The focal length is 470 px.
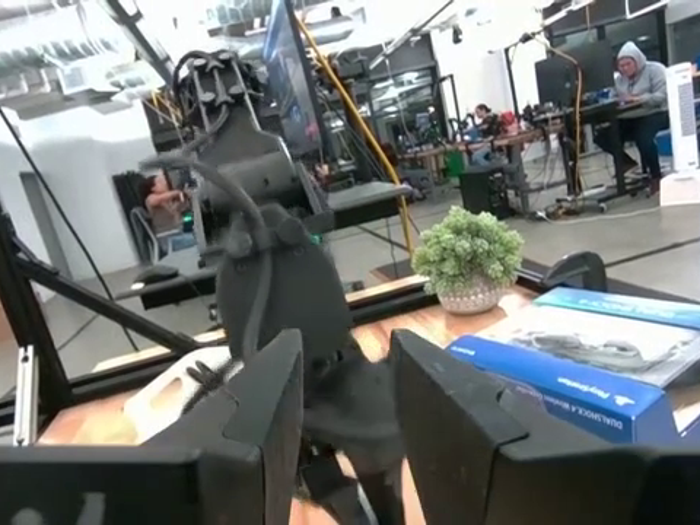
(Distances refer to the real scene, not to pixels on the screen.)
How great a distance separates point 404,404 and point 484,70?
5.295 metres

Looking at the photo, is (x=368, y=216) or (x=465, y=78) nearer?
(x=368, y=216)

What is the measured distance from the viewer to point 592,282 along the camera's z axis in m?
0.662

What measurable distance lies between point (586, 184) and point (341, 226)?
3.481 meters

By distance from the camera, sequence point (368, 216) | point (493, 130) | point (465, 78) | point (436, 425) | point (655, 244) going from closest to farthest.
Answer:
point (436, 425) < point (368, 216) < point (655, 244) < point (493, 130) < point (465, 78)

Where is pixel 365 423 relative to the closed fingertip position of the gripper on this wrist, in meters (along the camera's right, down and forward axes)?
(0.006, 0.062, 0.131)

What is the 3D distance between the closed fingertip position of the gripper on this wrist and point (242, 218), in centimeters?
14.6

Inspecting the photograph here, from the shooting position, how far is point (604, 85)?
373.0 cm

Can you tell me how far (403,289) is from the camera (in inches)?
30.92

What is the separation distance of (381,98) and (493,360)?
15.518ft

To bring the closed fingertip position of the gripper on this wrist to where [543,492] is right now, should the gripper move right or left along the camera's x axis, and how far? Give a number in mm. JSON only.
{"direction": "right", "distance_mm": 19}

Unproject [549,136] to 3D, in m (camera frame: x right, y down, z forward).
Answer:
(1.566, -0.999, 3.880)

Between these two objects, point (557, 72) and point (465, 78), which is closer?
point (557, 72)

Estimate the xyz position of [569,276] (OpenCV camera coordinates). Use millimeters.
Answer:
(293, 19, 660)

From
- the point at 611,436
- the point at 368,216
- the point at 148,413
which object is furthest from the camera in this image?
the point at 368,216

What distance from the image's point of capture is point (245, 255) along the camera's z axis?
0.748ft

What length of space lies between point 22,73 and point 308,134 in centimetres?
336.4

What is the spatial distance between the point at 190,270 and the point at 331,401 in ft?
2.859

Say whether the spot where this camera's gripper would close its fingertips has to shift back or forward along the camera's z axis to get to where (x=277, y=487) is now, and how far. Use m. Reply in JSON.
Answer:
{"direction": "back", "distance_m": 0.041}

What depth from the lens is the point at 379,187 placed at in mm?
1252

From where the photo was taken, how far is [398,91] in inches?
189.57

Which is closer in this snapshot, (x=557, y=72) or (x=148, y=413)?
(x=148, y=413)

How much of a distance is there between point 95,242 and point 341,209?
3.650 meters

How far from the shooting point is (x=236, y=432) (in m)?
0.059

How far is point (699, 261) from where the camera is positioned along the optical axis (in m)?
2.565

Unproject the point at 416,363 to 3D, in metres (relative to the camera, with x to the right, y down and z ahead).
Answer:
(0.012, 0.018, 0.087)

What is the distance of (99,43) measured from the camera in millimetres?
3299
